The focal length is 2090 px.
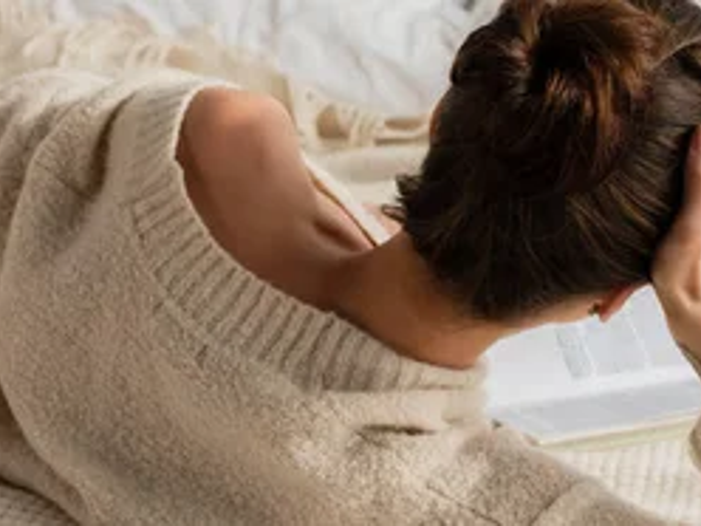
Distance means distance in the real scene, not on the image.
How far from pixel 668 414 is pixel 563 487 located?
0.94ft

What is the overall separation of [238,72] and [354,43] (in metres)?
0.12

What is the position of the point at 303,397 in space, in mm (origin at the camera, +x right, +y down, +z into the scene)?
(-23, 67, 1048)

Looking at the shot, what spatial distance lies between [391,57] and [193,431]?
3.54 ft

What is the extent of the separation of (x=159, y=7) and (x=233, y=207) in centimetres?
111

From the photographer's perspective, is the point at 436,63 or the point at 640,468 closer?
the point at 640,468

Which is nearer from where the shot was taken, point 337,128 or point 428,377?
point 428,377

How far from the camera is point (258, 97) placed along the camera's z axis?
3.93 feet

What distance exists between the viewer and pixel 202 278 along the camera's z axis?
3.54 ft

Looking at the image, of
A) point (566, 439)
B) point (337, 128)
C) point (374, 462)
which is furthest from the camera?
point (337, 128)

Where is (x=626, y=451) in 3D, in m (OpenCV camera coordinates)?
(0.18, 0.12, 1.34)

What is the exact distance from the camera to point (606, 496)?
1062 mm

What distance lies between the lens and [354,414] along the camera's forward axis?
3.43 feet

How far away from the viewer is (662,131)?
0.93 meters

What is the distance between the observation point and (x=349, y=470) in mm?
1052

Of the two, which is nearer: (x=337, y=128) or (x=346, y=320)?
(x=346, y=320)

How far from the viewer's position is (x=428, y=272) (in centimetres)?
102

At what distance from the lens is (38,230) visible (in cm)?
117

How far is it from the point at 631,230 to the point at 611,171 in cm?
5

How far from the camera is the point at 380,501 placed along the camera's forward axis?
1053 millimetres

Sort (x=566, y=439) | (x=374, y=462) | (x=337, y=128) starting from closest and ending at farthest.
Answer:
1. (x=374, y=462)
2. (x=566, y=439)
3. (x=337, y=128)

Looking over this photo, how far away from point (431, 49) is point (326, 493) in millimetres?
1165

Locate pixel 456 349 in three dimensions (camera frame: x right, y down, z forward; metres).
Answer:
(0.05, 0.04, 1.07)
